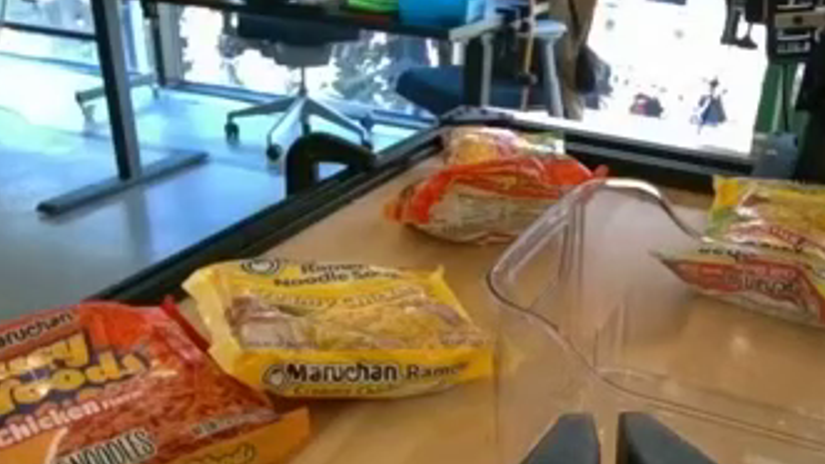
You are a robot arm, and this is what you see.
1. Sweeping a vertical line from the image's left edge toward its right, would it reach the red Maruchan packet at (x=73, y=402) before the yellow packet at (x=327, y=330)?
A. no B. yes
B.
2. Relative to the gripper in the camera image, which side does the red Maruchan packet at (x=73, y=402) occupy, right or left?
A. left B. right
A.
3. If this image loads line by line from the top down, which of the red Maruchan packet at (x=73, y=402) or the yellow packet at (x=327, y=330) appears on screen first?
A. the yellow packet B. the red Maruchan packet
A.
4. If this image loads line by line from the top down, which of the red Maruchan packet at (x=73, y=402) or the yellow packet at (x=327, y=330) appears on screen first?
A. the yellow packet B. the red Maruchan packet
A.
